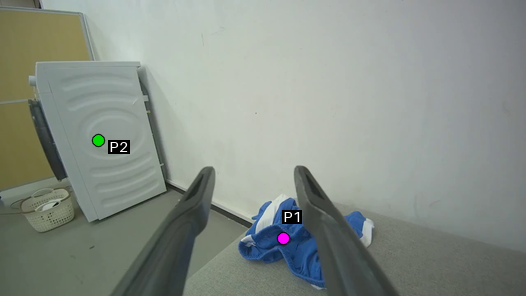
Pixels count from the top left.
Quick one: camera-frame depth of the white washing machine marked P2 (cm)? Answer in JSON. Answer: {"value_cm": 97}
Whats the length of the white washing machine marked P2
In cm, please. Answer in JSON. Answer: {"value_cm": 78}
